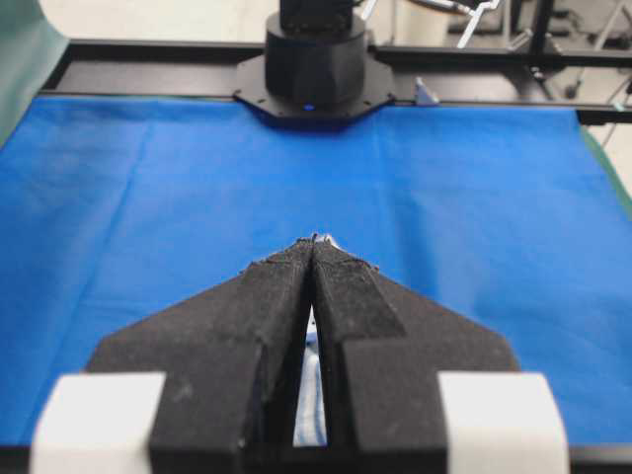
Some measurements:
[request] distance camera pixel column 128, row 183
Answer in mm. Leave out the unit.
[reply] 675
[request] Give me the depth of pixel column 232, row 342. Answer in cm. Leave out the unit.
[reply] 9
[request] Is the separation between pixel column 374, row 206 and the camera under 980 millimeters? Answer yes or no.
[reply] yes
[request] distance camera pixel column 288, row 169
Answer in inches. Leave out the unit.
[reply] 28
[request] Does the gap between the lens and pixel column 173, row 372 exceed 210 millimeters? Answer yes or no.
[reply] no
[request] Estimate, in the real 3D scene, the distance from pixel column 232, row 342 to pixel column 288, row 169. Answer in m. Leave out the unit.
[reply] 0.62
